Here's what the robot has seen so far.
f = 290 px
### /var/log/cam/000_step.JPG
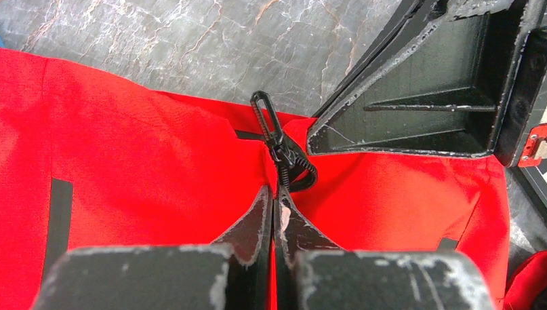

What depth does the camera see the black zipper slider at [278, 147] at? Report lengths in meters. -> Approx. 0.139m.
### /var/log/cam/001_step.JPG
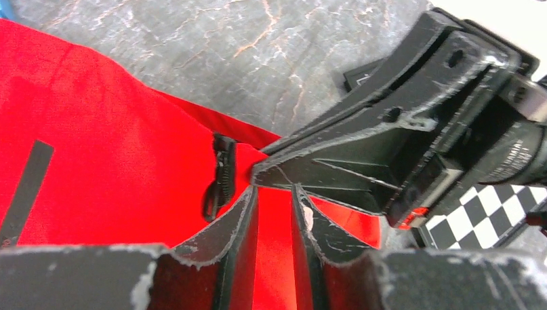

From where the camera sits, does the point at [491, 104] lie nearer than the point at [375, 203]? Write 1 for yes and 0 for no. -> 1
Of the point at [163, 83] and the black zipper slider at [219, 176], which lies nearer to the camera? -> The black zipper slider at [219, 176].
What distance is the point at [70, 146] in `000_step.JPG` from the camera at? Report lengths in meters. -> Approx. 0.236m.
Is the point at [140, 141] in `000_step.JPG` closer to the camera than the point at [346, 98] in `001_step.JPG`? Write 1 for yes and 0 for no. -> 0
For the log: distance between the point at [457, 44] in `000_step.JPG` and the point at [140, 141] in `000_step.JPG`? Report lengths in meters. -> Approx. 0.231m.
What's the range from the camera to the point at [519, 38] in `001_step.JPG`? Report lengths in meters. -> Approx. 0.527m.
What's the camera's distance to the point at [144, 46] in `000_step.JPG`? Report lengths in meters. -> Approx. 0.256m.
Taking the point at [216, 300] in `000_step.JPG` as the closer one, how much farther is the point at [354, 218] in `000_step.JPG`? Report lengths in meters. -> Approx. 0.200m.
